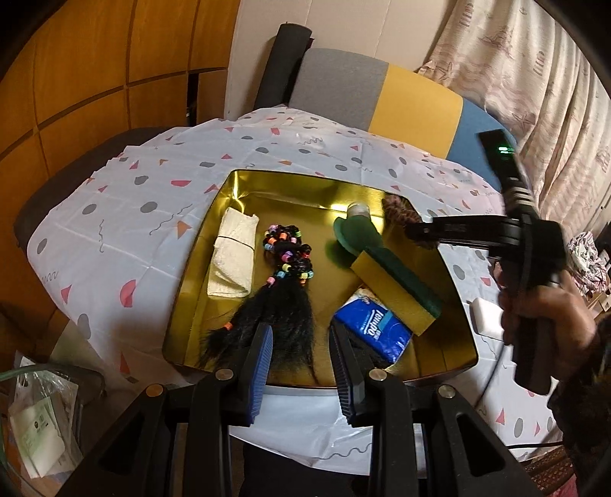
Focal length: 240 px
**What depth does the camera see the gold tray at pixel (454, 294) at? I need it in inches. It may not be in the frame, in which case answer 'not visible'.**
8.7

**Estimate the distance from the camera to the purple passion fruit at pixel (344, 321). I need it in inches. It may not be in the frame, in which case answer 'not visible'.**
not visible

